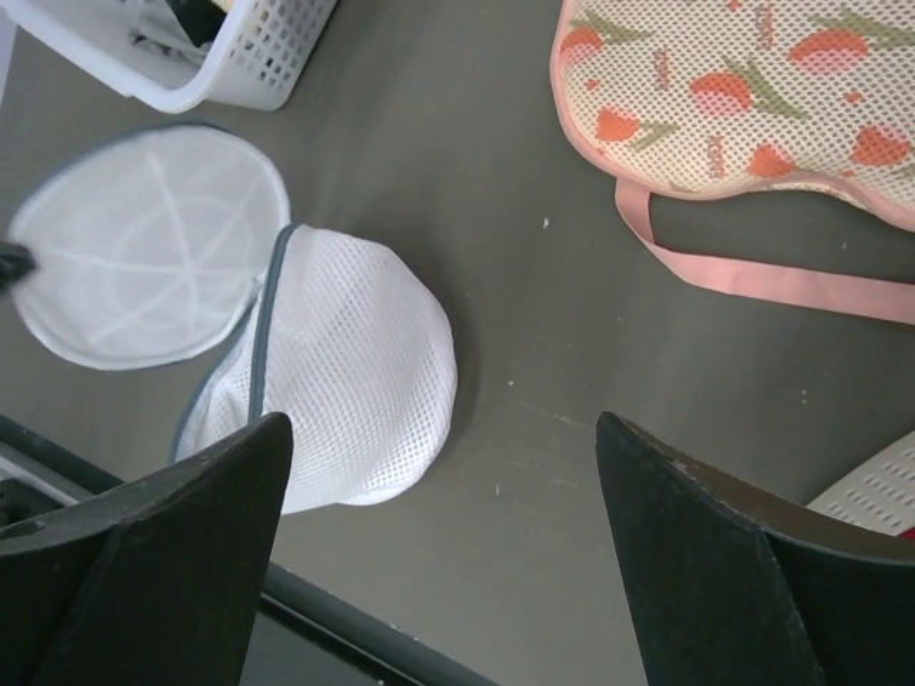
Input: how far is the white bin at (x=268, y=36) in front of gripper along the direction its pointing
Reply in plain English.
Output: Looks like 31.4 cm.
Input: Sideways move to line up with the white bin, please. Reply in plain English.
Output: 12.0 cm left.
